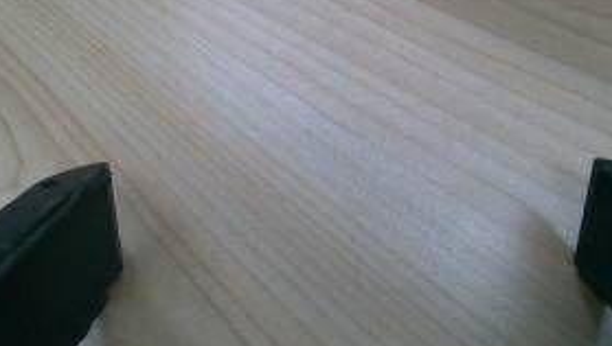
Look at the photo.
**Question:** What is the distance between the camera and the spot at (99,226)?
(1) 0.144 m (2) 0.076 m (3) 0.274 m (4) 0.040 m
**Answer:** 2

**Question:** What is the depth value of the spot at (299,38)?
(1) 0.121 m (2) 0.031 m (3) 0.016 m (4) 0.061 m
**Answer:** 1

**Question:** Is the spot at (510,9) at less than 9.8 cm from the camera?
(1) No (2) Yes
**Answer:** 1

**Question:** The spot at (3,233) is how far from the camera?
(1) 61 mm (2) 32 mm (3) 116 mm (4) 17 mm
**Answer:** 1

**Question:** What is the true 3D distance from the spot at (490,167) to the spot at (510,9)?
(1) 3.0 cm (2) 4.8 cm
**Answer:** 2

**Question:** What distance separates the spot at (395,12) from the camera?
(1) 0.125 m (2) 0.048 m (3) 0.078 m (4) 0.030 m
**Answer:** 1

